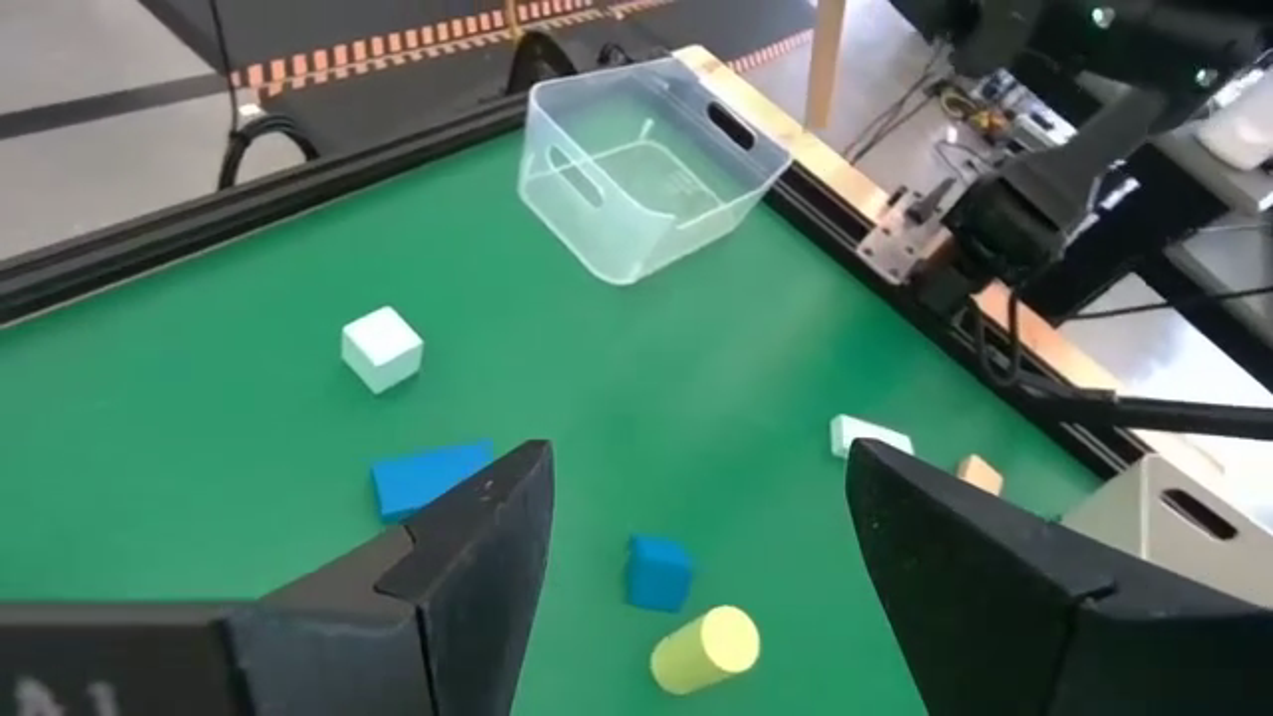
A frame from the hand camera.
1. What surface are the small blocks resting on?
A green tabletop
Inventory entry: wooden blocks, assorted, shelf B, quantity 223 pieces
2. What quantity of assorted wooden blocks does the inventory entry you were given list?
The entry lists 223 pieces.
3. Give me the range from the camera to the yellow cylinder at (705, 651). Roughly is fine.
285 millimetres
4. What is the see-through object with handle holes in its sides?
It is an empty clear plastic bin.
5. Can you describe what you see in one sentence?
Between my two dark gripper fingers I see a table with several small coloured blocks scattered on it, a clear plastic bin at the far corner, and another robot arm to the upper right.
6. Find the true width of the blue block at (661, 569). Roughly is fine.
36 millimetres
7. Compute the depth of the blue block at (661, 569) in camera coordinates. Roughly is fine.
345 millimetres
